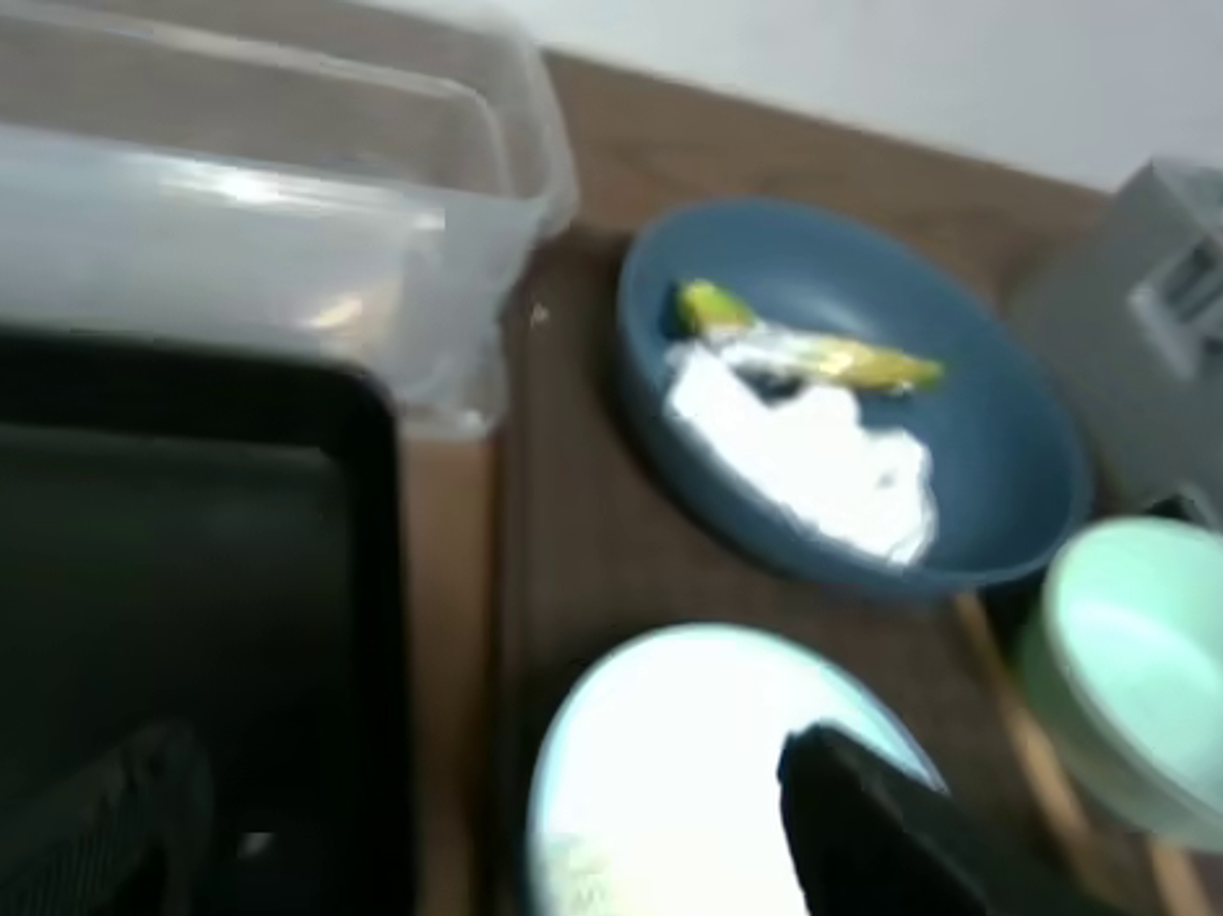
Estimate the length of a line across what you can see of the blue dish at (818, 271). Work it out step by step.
True size ≈ 19.3 cm
Edges: (629, 259), (1048, 558)
Size in pixels = √((1048 - 629)² + (558 - 259)²) = 515 px
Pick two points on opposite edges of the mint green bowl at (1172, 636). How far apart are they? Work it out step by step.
True size ≈ 11.7 cm
Edges: (1168, 521), (1168, 839)
Size in pixels = 839 - 521 = 318 px
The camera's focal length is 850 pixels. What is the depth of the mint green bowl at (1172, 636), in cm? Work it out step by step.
Depth = focal length · true size / size in pixels = 850 · 11.7 / 318 = 31.3 cm
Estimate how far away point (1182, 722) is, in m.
0.318
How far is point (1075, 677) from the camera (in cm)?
28.5
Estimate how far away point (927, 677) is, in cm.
31.5
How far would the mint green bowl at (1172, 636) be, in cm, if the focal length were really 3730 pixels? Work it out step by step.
Depth = focal length · true size / size in pixels = 3730 · 11.7 / 318 = 137.2 cm
